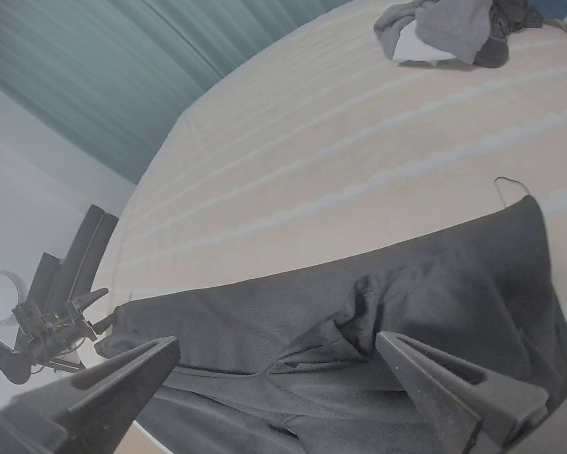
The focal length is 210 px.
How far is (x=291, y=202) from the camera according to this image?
244mm

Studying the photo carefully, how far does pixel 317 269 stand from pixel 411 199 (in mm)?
100

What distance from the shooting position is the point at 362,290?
0.146 meters

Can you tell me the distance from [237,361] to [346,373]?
0.099m

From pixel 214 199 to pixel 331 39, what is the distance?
55.1cm

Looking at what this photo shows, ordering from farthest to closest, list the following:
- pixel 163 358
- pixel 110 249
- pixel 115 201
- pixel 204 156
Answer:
pixel 115 201 > pixel 110 249 > pixel 204 156 > pixel 163 358

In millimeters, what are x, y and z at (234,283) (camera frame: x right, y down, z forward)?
(-53, 62, 225)

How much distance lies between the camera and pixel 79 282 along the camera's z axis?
4.434 ft

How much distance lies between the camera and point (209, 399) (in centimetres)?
15.6

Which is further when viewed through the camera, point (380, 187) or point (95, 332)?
point (95, 332)

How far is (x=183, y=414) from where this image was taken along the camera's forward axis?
0.159 metres

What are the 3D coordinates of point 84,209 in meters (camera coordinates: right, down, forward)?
(-1.978, -0.192, 1.621)

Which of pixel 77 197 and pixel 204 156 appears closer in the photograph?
pixel 204 156

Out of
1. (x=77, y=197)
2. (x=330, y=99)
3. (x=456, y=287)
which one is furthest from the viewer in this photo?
(x=77, y=197)

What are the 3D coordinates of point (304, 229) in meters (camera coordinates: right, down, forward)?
(0.021, 0.003, 0.215)

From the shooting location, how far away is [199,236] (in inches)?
12.80

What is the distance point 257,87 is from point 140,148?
1839mm

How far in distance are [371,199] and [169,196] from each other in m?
0.495

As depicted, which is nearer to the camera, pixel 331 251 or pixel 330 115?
pixel 331 251

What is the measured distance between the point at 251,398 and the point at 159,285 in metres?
0.274

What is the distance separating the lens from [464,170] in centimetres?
14.9

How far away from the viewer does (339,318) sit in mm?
144

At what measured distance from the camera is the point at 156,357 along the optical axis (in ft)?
0.213
